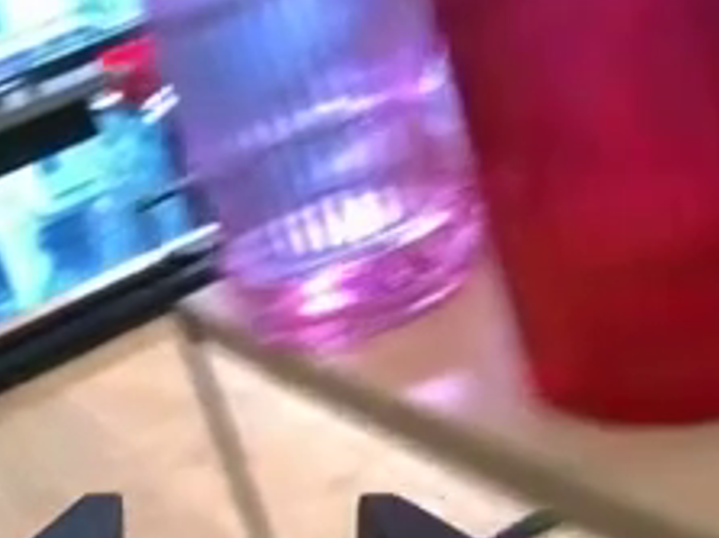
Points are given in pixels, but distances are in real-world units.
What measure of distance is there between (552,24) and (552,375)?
62mm

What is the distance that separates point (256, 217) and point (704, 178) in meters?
0.112

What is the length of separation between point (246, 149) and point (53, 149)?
1021 mm

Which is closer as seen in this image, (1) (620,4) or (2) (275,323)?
(1) (620,4)

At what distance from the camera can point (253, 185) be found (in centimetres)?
24.9

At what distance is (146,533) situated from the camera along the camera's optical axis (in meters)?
0.488

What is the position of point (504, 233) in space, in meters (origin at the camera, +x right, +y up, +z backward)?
(0.024, 0.006, -0.189)

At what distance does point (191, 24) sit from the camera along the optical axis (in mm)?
239

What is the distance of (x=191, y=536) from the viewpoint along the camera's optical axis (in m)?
0.474

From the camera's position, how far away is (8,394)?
73.1cm

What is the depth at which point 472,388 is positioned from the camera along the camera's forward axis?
0.217m

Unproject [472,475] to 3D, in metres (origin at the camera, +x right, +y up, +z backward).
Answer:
(0.021, -0.040, -0.204)

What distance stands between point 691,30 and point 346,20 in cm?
9.6

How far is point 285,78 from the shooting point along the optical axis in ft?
0.785

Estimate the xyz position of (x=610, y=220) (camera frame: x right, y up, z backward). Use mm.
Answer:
(38, 7, -174)

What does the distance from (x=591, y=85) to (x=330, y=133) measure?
3.42 inches

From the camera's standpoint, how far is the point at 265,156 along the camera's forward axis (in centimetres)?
24.5

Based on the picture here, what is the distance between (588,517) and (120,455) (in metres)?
0.441

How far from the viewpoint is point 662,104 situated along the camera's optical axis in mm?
167
